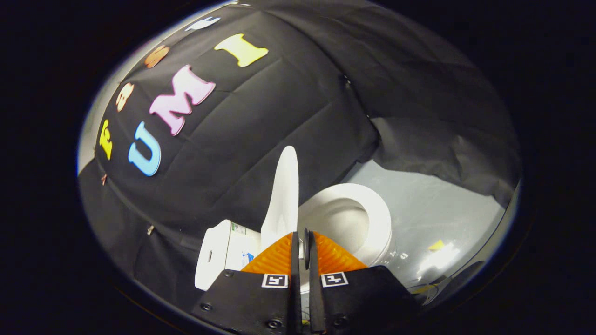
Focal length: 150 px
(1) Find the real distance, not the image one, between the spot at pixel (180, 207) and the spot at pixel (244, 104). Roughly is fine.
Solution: 87 centimeters.
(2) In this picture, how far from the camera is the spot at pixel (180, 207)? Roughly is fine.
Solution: 74 centimeters.
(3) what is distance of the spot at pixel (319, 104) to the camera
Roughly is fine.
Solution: 71 centimeters.
